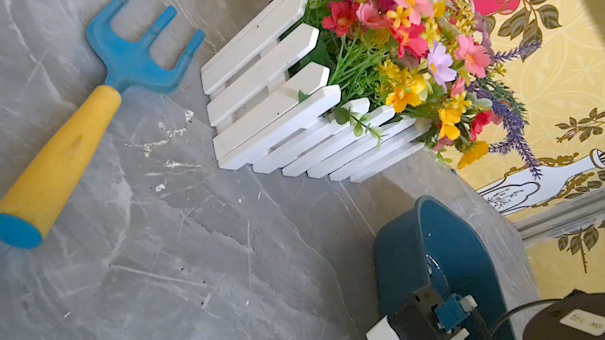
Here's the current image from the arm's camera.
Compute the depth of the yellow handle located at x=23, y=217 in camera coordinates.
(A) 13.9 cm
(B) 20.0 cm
(B) 20.0 cm
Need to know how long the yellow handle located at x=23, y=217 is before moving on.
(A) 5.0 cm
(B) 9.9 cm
(B) 9.9 cm
